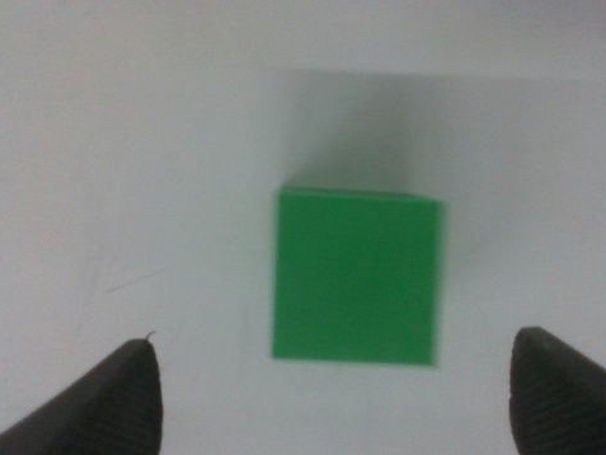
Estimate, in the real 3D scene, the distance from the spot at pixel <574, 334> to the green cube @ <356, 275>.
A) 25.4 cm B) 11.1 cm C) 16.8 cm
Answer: B) 11.1 cm
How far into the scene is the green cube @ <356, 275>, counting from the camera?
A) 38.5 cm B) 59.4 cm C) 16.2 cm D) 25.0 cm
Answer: C) 16.2 cm
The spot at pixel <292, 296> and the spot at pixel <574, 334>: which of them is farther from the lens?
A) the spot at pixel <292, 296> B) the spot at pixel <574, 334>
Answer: B) the spot at pixel <574, 334>
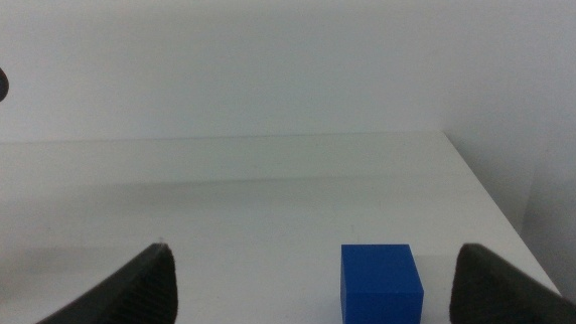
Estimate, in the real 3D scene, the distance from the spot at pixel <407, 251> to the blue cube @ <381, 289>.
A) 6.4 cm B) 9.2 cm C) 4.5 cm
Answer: C) 4.5 cm
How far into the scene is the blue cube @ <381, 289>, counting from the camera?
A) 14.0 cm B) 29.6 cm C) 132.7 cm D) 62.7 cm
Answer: B) 29.6 cm
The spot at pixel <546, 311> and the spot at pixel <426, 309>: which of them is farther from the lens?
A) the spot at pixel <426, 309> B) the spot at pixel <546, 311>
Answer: A) the spot at pixel <426, 309>
